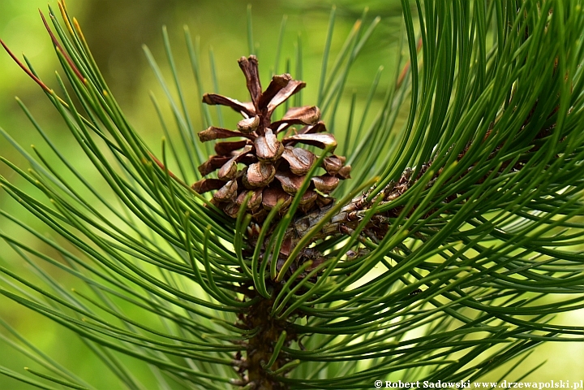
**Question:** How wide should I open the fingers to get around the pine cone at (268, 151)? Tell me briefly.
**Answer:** Maybe 6.2 centimeters.

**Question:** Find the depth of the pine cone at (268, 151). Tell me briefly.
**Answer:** Close to 30.7 centimeters.

